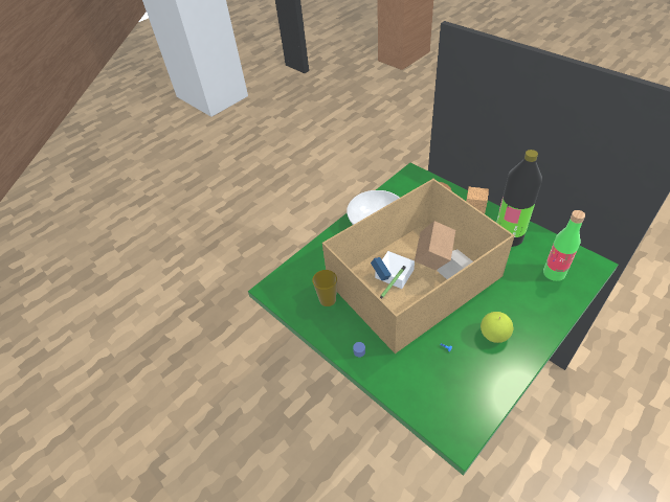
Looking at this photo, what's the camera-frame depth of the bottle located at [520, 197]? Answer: 1.3 metres.
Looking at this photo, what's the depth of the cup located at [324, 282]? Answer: 1.4 metres.
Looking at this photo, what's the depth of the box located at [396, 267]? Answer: 1.4 metres.
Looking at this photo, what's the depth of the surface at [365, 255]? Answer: 1.4 metres.
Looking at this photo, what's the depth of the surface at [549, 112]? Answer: 1.4 metres.
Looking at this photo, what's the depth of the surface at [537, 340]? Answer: 1.2 metres.
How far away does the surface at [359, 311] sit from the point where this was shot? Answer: 1.3 metres.
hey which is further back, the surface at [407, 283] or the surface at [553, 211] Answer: The surface at [553, 211].
